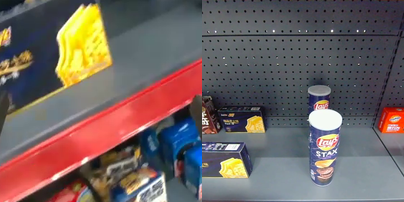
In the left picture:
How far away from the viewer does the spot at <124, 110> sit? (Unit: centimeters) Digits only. 25.5
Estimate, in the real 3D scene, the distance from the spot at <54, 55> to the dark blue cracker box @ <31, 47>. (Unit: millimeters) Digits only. 28
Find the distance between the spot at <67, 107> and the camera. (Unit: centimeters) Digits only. 26.0
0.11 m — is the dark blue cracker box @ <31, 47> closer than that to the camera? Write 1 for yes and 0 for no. 0
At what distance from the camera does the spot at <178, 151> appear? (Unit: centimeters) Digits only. 59.3
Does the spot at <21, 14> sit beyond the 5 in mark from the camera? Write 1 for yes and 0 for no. 1
